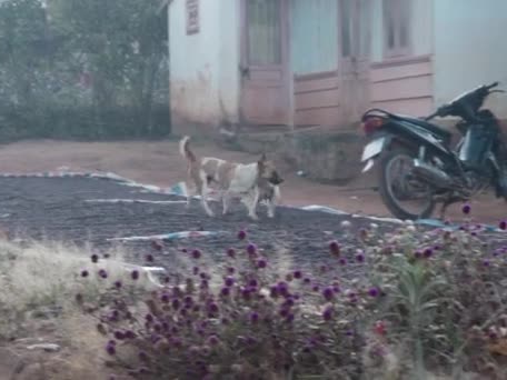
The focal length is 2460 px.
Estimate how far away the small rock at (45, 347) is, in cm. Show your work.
Opposite edges: (26, 346), (60, 348)
Actual size ≈ 15.3 cm
Size in pixels = √((60 − 26)² + (348 − 346)²) = 34 px
Depth = focal length × actual size / size in pixels = 2460 × 15.3 / 34 = 1107.0 cm
